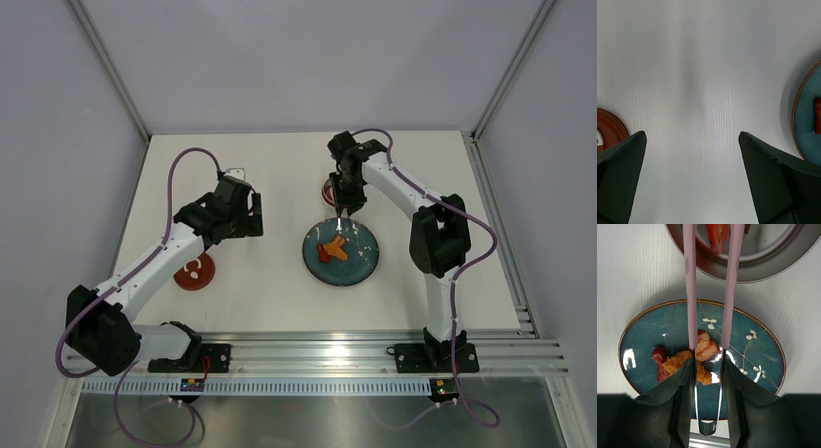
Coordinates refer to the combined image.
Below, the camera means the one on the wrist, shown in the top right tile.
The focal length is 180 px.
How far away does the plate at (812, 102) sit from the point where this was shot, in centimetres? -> Estimated at 29.2cm.
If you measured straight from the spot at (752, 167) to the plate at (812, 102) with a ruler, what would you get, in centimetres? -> Best guess: 22.1cm.
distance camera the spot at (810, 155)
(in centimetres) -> That's 29.8cm.
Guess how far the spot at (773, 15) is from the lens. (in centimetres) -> I'd estimate 27.7cm.
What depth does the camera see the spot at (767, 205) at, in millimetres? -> Depth: 98mm.
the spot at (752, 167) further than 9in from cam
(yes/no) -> no
